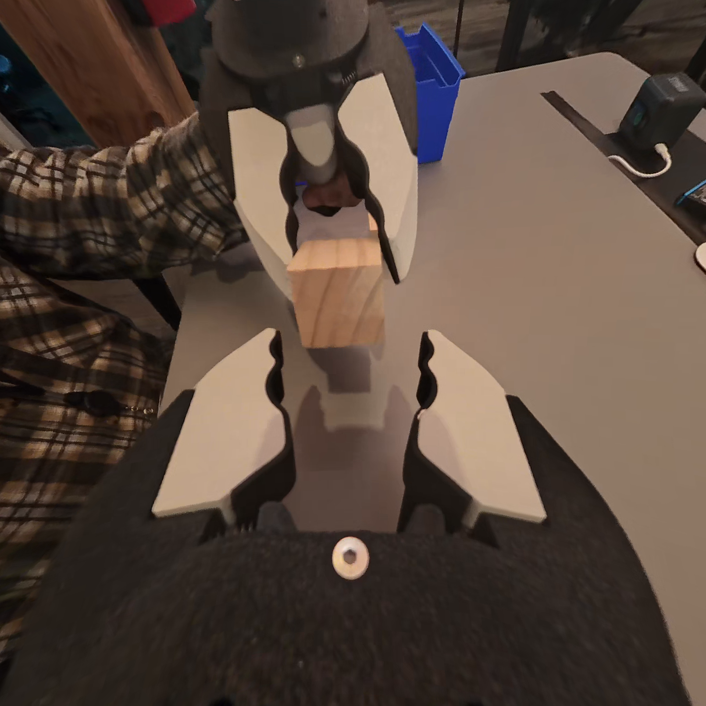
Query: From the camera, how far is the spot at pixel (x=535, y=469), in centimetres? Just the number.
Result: 6.8
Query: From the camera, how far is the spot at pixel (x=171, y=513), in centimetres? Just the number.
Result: 5.9
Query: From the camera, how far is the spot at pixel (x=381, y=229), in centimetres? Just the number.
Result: 13.9
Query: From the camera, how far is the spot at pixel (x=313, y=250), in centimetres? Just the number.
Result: 13.3
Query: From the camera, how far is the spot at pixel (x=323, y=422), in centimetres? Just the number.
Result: 26.9
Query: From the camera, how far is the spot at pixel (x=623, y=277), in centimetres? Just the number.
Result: 30.7
